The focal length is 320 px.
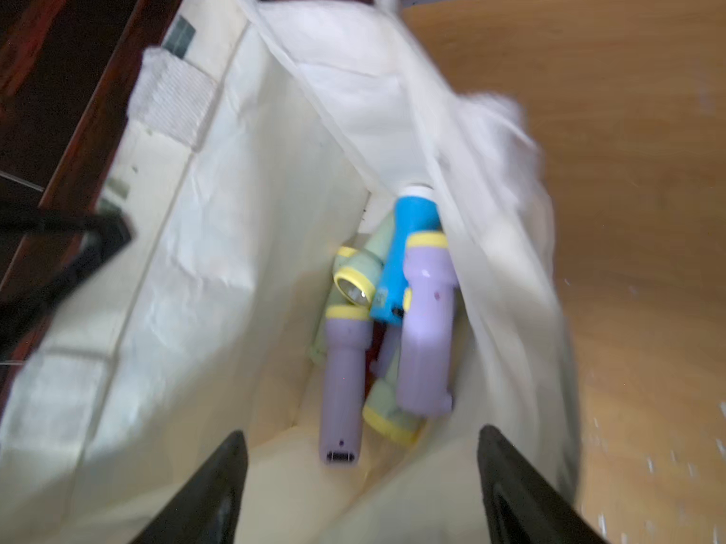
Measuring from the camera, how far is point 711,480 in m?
0.230

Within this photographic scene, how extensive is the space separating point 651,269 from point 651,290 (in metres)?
0.017

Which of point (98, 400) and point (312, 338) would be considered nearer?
point (98, 400)

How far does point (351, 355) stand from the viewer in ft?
0.938

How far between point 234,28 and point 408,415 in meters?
0.277

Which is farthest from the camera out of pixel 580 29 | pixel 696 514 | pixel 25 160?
pixel 25 160

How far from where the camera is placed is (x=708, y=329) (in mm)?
250

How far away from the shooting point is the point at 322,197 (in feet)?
0.935

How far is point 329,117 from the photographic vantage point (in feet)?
0.771

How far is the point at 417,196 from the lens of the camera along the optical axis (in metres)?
0.279

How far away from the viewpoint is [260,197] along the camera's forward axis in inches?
8.51

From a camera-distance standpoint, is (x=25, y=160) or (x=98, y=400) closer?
(x=98, y=400)

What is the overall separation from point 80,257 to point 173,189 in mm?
53

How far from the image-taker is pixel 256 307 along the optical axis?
233mm

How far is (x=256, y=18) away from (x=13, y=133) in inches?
17.27

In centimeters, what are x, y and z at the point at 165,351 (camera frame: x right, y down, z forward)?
(-11.3, 4.2, 18.0)

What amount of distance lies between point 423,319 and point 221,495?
18.2 cm

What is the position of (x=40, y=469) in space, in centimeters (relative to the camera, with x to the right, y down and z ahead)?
(-14.5, 8.2, 13.9)

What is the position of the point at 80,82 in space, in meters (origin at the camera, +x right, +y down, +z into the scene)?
(-0.398, -0.249, 0.428)

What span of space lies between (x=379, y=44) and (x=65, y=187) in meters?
0.519

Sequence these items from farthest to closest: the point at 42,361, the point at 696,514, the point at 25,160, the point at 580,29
the point at 25,160, the point at 580,29, the point at 696,514, the point at 42,361

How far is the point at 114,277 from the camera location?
158 mm

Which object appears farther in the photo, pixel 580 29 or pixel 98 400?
pixel 580 29
